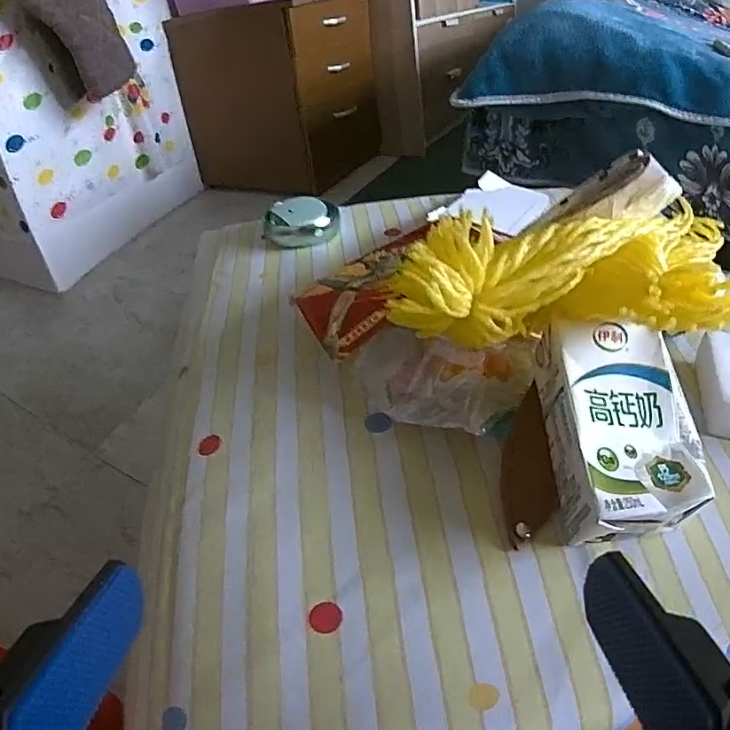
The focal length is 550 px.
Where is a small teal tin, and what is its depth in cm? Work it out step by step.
Pixel: (302, 219)
Edge pixels: (263, 222), (340, 222)
Size in pixels = 340 − 263 = 77 px
Actual size ≈ 6.4 cm
Distance from the camera = focal length × actual size / size in pixels = 550 × 6.4 / 77 = 45.7 cm
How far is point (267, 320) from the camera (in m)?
0.375
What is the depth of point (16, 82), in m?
0.899
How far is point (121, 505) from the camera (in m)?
0.797
